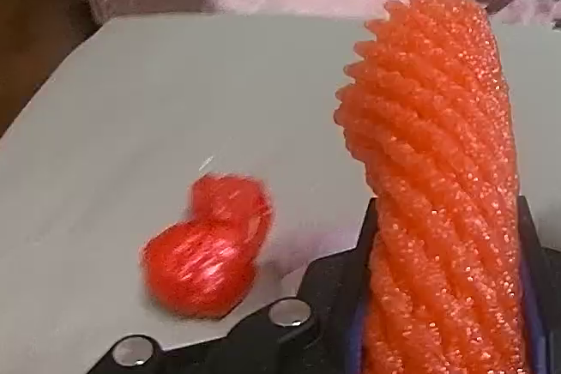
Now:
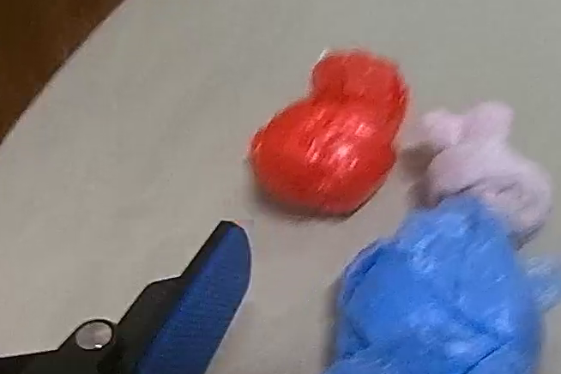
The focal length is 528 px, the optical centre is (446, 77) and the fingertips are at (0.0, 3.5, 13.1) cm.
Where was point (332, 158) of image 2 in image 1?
[201, 276]
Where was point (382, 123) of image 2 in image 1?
[245, 244]
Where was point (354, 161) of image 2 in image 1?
[220, 279]
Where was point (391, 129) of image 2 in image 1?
[254, 247]
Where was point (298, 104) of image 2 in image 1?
[176, 226]
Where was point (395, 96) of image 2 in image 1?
[259, 216]
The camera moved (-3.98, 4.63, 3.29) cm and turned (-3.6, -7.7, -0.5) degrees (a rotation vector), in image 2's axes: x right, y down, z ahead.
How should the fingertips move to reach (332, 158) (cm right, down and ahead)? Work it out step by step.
In image 1: (201, 276)
Lens distortion: too large to triangulate
Depth by eye ~ 19.8 cm
Right of the camera = (x - centre x) * depth / focal length = (332 - 446) * 19.8 / 528 = -4.3 cm
Down from the camera = (y - centre y) * depth / focal length = (158 - 77) * 19.8 / 528 = 3.0 cm
Offset = (right, down, depth) - fingertips = (-4.3, 3.0, 19.8) - (0.0, 3.5, 13.1) = (-4.3, -0.5, 6.7) cm
Would closing now pinch that exact spot? no
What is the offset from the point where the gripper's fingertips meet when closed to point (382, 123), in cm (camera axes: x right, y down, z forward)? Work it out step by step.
In image 1: (245, 244)
Lens distortion: too large to triangulate
Depth by eye ~ 22.1 cm
Right of the camera = (x - centre x) * depth / focal length = (382 - 446) * 22.1 / 528 = -2.7 cm
Down from the camera = (y - centre y) * depth / focal length = (123 - 77) * 22.1 / 528 = 1.9 cm
Offset = (right, down, depth) - fingertips = (-2.7, 1.9, 22.1) - (0.0, 3.5, 13.1) = (-2.7, -1.6, 9.0) cm
Would closing now pinch that exact spot? no
